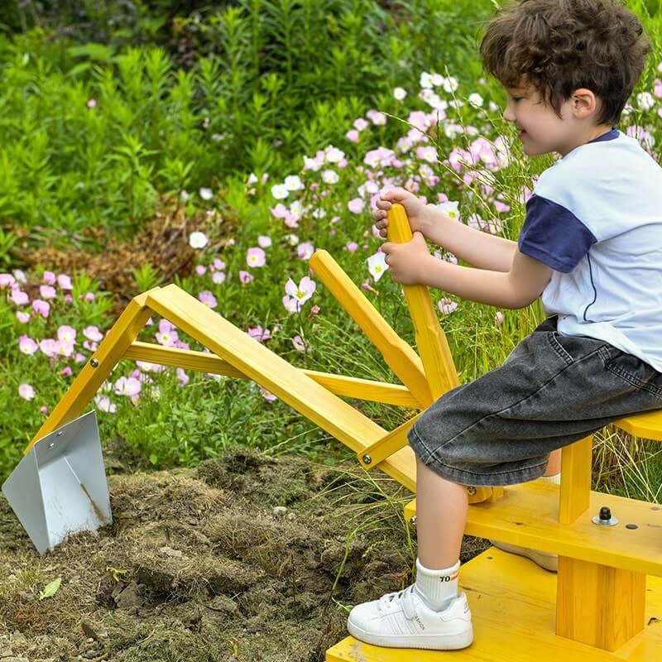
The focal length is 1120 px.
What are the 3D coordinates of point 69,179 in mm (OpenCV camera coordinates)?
(-1236, -717, 5301)

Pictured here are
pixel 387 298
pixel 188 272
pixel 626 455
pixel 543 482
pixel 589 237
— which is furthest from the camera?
pixel 188 272

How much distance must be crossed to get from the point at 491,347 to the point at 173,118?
3.11 metres

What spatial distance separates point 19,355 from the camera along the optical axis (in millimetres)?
3994

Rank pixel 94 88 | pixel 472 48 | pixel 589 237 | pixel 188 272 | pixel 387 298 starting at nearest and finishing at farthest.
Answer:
pixel 589 237 < pixel 387 298 < pixel 188 272 < pixel 472 48 < pixel 94 88

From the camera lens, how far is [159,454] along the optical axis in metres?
3.49

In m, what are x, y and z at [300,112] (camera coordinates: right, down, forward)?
(-0.15, -1.10, 5.67)

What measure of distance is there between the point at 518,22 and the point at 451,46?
3.90 meters

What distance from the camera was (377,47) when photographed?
6.29m

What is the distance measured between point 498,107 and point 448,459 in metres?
2.09

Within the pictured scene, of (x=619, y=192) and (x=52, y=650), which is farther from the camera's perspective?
(x=52, y=650)

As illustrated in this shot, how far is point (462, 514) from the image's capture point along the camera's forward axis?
225 cm

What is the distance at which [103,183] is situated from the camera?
17.5 feet

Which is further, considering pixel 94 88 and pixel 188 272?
pixel 94 88

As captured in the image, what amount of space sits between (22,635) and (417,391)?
3.55ft

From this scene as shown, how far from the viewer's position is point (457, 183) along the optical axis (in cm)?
427

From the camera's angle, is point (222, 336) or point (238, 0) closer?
point (222, 336)

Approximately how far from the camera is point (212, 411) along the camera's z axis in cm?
359

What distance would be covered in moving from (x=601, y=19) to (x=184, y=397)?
201 centimetres

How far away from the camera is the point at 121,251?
15.8 ft

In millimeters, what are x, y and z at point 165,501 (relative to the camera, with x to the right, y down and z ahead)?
(-465, 476, 3146)

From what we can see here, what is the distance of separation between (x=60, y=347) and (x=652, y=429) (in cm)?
233

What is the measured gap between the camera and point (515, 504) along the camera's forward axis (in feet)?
7.70
